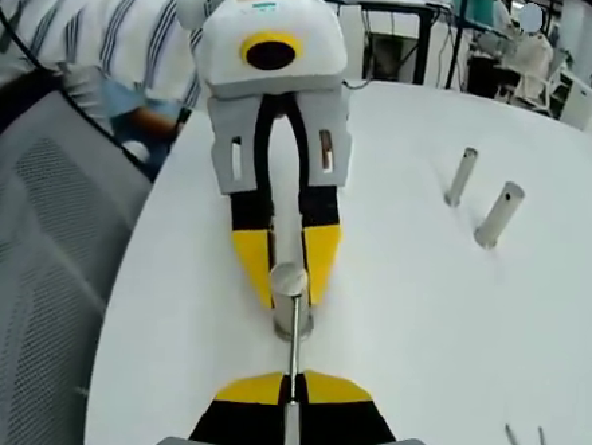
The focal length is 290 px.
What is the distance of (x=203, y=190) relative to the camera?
0.906 ft

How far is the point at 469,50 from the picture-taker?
4.642 ft

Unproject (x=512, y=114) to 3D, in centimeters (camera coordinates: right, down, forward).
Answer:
(45.1, -23.7, 43.5)

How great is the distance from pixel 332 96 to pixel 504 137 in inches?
15.46

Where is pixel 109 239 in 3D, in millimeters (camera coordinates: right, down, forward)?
(-178, 13, 229)

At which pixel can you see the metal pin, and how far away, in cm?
[287, 291], 12.8 cm

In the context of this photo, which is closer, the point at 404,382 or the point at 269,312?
the point at 404,382

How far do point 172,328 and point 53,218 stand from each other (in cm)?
14.5

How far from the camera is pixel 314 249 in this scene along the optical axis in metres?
0.156

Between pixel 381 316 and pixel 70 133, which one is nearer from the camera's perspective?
pixel 381 316

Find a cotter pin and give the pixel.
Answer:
[294,338]

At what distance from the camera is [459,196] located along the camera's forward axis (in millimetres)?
246

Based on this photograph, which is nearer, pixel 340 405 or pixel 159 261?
pixel 340 405

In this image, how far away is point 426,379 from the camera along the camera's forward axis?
0.491ft

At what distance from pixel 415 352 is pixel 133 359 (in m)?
0.198

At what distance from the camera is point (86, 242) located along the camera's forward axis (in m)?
0.205

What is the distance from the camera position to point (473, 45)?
4.561 feet

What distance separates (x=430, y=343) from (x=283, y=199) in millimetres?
175

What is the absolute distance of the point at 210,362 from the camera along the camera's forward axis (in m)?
0.163
